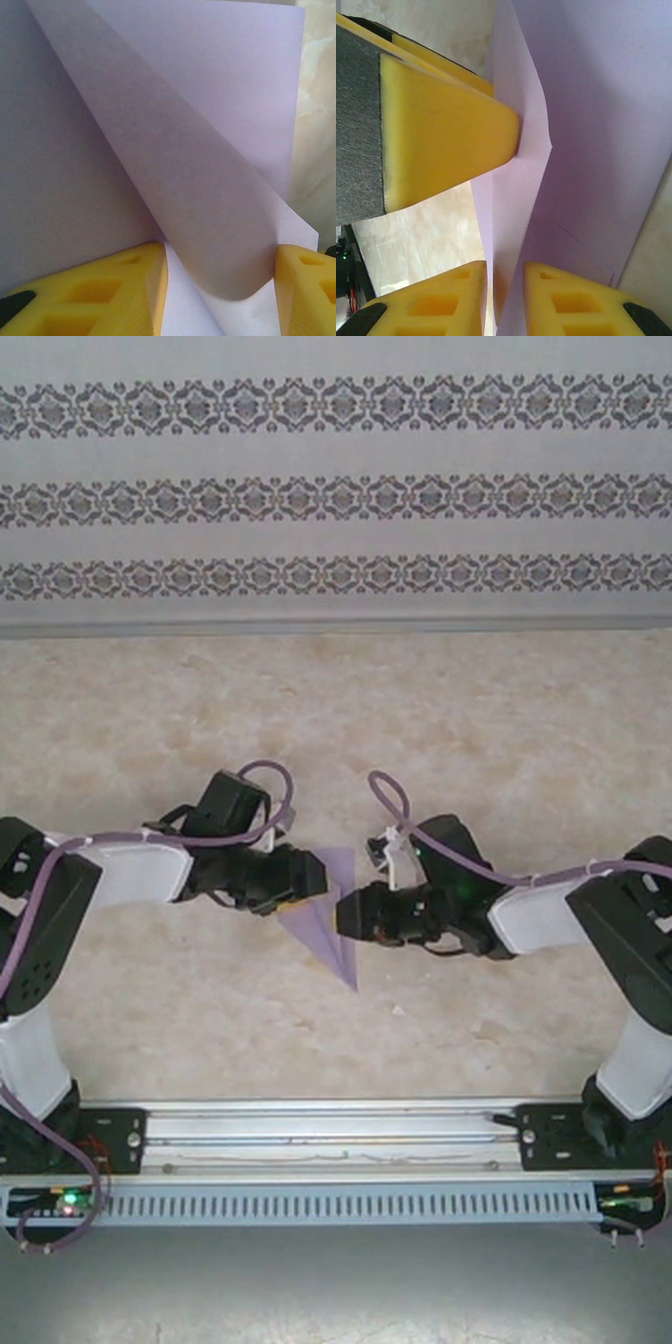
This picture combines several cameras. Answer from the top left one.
[request] What's the approach distance from the fingertips to the sheet seen at (207, 65)? Write numbers in words.
[reply] twenty millimetres
[request] What's the sideways correction so the jaws line up with the sheet seen at (207, 65)? Write numbers in words.
[reply] left by four millimetres
[request] How far do you have to raise or lower the gripper, in its own frame, to point straight at the sheet seen at (207, 65)? Write numbers in words.
[reply] up by fifty-two millimetres
